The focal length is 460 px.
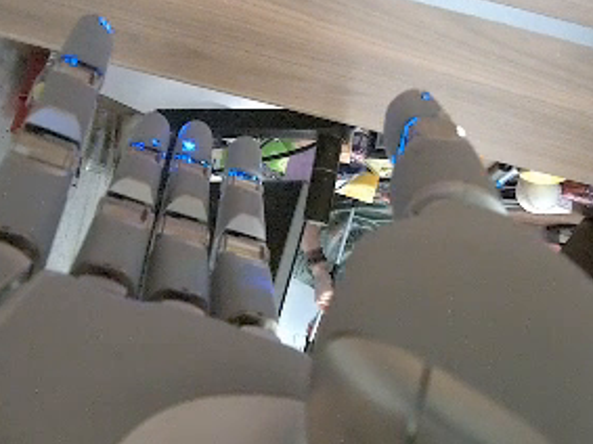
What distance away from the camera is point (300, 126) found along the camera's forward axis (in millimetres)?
665

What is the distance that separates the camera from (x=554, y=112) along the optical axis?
0.483 m

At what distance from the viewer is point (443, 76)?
17.76 inches

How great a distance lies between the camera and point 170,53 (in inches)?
19.80

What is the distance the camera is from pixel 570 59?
0.382m

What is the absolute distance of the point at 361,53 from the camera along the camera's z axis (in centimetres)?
43.2

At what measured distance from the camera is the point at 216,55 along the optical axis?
0.487 metres

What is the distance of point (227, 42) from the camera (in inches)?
17.87

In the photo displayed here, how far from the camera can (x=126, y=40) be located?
48.9cm
